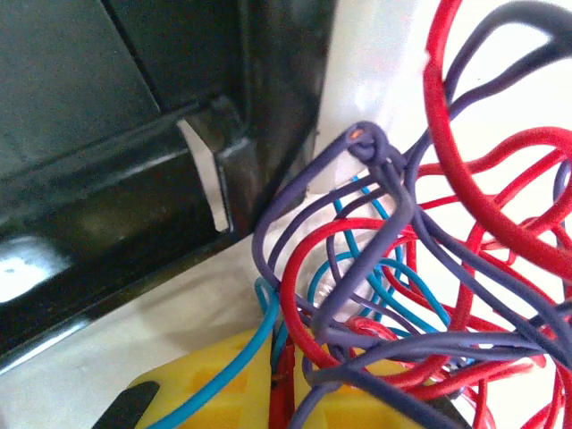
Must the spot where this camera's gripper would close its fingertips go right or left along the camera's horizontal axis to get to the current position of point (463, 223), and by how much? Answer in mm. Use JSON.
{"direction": "right", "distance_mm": 61}

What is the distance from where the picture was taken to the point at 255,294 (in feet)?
0.299

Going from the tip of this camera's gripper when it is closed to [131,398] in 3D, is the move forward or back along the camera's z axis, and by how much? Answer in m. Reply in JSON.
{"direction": "back", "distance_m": 0.035}

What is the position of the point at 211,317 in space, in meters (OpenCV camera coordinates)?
(-0.017, 0.025, 0.088)

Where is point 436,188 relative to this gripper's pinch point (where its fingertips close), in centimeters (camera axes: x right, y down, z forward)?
(5.0, -4.4, 1.9)

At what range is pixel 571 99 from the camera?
13.1 cm

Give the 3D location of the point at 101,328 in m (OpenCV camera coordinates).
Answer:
(-0.040, 0.025, 0.079)

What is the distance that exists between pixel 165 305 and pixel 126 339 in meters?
0.011

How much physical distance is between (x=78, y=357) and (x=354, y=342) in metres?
0.061

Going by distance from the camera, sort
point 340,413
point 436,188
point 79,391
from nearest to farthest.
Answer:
1. point 340,413
2. point 79,391
3. point 436,188

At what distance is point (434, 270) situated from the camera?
0.124m

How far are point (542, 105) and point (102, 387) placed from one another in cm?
16.4

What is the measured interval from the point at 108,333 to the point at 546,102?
159 millimetres

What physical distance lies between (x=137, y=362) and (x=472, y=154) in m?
0.117

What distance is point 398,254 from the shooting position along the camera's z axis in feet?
0.376

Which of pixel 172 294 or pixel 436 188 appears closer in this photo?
pixel 172 294

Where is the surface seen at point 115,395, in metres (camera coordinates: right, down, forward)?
(-0.038, 0.041, 0.081)

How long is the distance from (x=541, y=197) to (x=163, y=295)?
0.137m

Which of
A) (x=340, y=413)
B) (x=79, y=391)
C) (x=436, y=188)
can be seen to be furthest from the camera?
(x=436, y=188)

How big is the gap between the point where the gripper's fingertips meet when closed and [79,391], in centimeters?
4.9

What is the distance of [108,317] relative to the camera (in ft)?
0.259

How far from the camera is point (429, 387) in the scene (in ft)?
0.203

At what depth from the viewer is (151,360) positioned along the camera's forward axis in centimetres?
8.3

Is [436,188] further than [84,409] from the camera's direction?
Yes

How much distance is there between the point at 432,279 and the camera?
0.125 metres

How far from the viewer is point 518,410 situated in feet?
0.459
